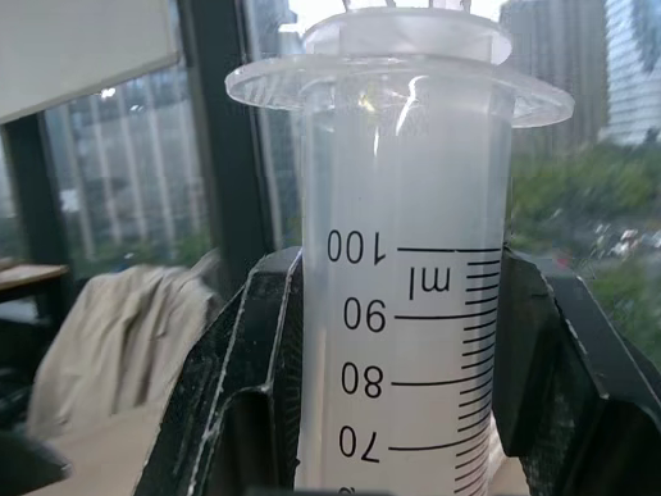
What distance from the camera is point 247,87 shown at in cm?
8.4

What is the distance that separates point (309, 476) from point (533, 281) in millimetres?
49

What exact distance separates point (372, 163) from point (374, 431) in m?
0.041

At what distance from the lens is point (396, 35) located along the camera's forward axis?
0.074m

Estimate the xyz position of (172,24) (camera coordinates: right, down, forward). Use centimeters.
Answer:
(-34.5, -48.7, 109.8)

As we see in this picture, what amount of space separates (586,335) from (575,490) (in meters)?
0.020

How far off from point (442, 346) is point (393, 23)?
4.8cm

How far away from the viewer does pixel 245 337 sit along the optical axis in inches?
2.63

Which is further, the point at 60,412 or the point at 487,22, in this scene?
the point at 60,412

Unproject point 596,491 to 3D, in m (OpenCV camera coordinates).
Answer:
(0.033, 0.030, 0.062)

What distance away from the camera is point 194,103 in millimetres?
927

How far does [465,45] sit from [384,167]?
2.3cm

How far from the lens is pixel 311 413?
3.26 inches

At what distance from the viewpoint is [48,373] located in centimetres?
115.1

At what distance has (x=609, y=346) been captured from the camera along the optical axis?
0.062 m

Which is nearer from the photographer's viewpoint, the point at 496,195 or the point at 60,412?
the point at 496,195

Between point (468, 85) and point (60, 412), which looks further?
point (60, 412)

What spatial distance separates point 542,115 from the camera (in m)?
0.088

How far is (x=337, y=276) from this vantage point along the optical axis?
0.077 m

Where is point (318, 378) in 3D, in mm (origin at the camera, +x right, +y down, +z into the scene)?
(-2, 21, 81)

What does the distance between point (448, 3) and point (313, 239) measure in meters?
0.042
